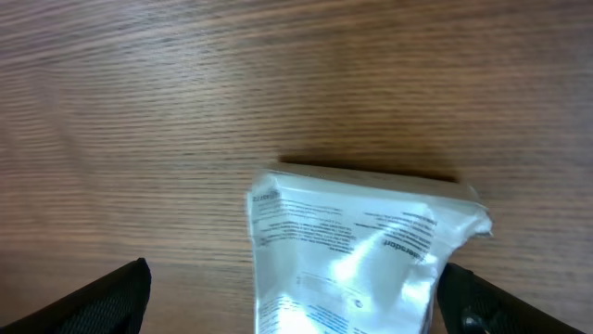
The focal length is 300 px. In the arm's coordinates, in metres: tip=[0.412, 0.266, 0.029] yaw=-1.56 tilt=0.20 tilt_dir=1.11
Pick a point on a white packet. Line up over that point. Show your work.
White packet: at (359, 232)
Going straight down, the gripper lands at: (302, 243)
Offset right in the image ≈ 0.020 m
Offset up in the image ≈ 0.009 m
Image right, in the arm's axes = (cos(yaw), sin(yaw)) = (cos(-1.56), sin(-1.56)) = (0.011, -1.000)
Image up, in the arm's axes = (-sin(yaw), cos(yaw)) = (1.000, 0.011)
Move = offset right * image right + offset up * image up = 0.020 * (0.011, -1.000) + 0.009 * (1.000, 0.011) = (0.009, -0.020) m
Goal = tip + move = (0.412, 0.266) + (0.009, -0.020) = (0.421, 0.246) m
Distance to move = sqrt(0.009^2 + (-0.020)^2) = 0.022 m
Lined up before the move (within 0.02 m)? 0.022 >= 0.02, so no
